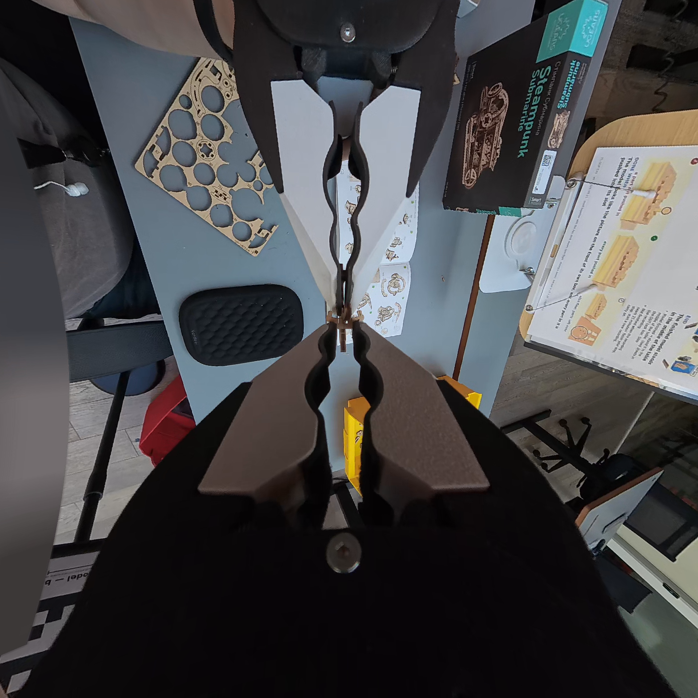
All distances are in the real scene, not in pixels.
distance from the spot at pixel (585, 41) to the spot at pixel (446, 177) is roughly 20.8 centimetres
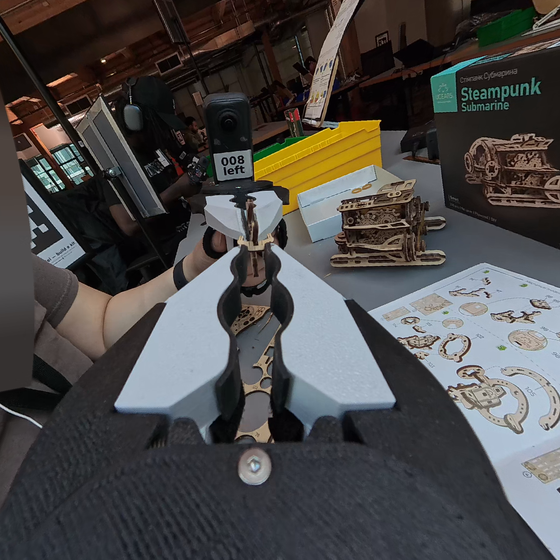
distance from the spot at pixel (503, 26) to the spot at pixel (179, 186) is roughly 209.3 centimetres
